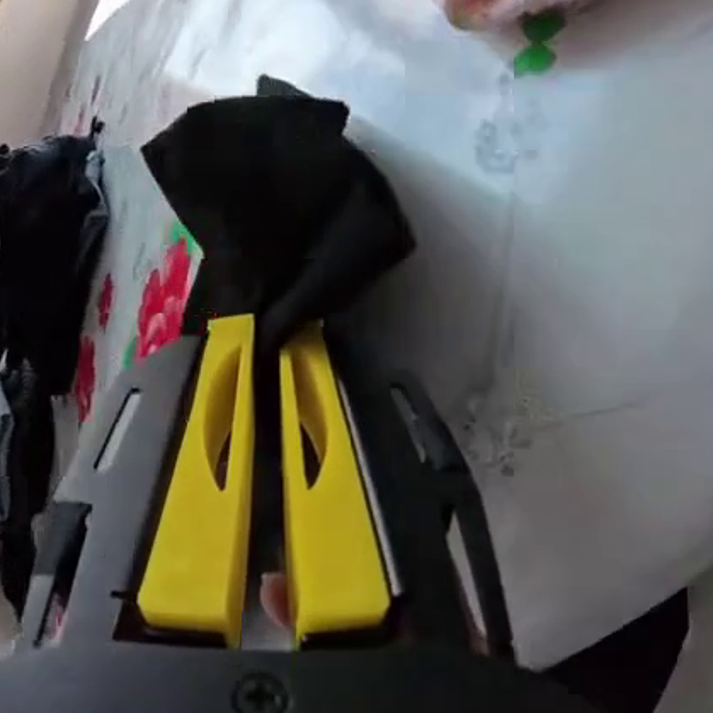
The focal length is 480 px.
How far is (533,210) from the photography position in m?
0.176

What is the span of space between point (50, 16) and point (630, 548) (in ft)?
6.518

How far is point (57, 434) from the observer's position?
0.859 meters

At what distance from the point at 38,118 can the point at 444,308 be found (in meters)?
1.940

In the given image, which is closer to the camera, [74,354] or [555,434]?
[555,434]

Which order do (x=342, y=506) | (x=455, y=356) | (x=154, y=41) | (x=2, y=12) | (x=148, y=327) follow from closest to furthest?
(x=342, y=506)
(x=455, y=356)
(x=148, y=327)
(x=154, y=41)
(x=2, y=12)

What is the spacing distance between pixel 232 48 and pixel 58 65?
1.545m

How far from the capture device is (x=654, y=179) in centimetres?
14.2

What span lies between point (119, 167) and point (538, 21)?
0.654m

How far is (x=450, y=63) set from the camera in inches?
8.08

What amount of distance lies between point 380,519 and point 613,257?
0.425 feet

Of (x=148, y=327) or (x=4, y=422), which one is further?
(x=4, y=422)

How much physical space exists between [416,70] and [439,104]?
0.096 ft

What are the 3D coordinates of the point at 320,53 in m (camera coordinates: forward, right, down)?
(0.278, -0.015, -0.198)

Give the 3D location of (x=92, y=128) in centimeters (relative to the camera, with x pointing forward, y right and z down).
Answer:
(83.1, -54.0, -48.9)

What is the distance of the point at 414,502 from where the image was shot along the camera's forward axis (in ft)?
0.255

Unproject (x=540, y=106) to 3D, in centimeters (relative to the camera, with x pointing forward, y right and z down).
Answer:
(17.3, 7.8, -9.6)

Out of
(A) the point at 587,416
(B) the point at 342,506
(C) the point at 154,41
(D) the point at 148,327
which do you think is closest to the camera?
(B) the point at 342,506

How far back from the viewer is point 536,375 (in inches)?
6.80

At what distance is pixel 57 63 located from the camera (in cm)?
131.1

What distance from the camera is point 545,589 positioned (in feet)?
0.524

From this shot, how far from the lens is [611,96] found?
15.1 centimetres

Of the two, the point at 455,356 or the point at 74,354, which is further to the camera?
the point at 74,354
